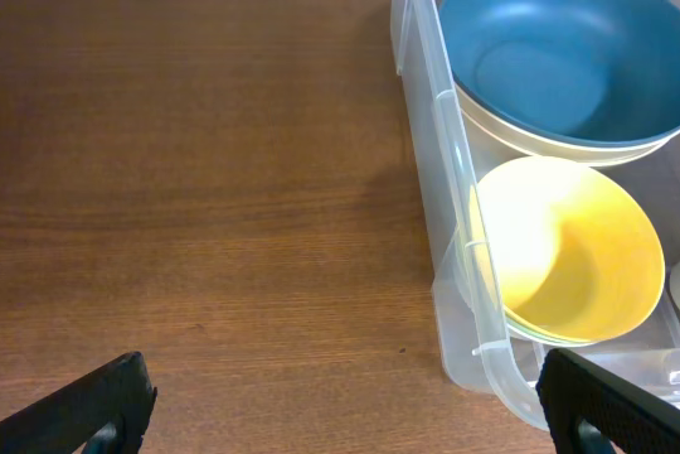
Prompt: how far do the fingers have to go forward to get to the blue bowl near column 591, row 69
Options: 44.6 cm | 31.7 cm
Response: 31.7 cm

Prompt: The distance from the gripper fingertips to the yellow bowl near column 571, row 235 is what?
Options: 26.3 cm | 18.7 cm
Response: 26.3 cm

Prompt: How far should you strafe to line up with the blue bowl near column 591, row 69?
Options: right: 21.5 cm | left: 21.5 cm
Response: right: 21.5 cm

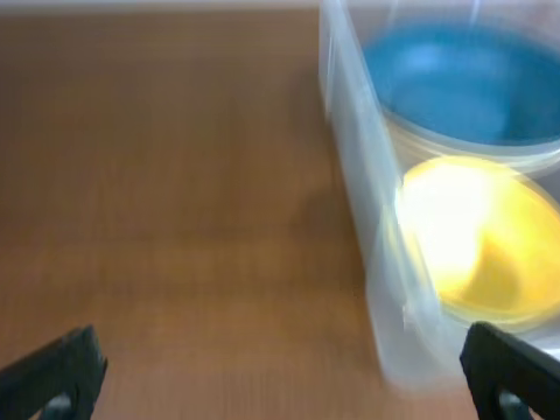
Prompt: how far do the fingers have to go forward to get to the yellow bowl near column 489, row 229
Options: 197.3 cm | 41.7 cm | 19.2 cm | 90.7 cm
Response: 19.2 cm

Prompt: How far should you strafe to line up with the yellow bowl?
Options: left: 16.1 cm | right: 16.1 cm
Response: right: 16.1 cm

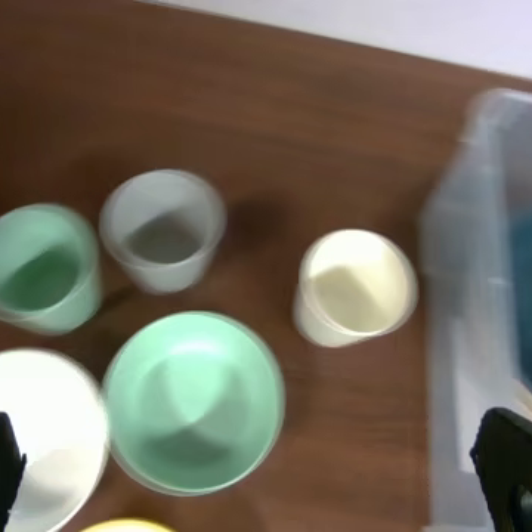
Prompt: how far do the fingers have to go forward to get to the green cup near column 33, row 274
Options: 50.5 cm | 26.6 cm | 14.0 cm
Response: 26.6 cm

Prompt: How far should you strafe to line up with the green cup near column 33, row 274?
Options: left: 17.3 cm | right: 17.3 cm
Response: left: 17.3 cm

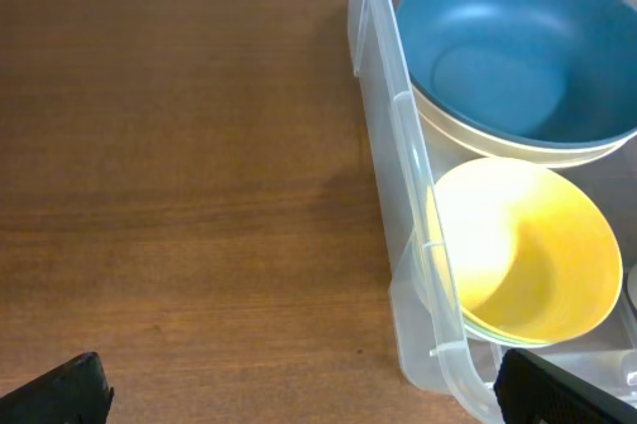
Prompt: how far do the fingers have to go forward to get to the yellow bowl near column 528, row 240
Options: 41.4 cm | 9.2 cm | 19.5 cm
Response: 19.5 cm

Prompt: How far should you strafe to line up with the yellow bowl near column 528, row 240?
Options: left: 16.3 cm | right: 16.3 cm
Response: right: 16.3 cm

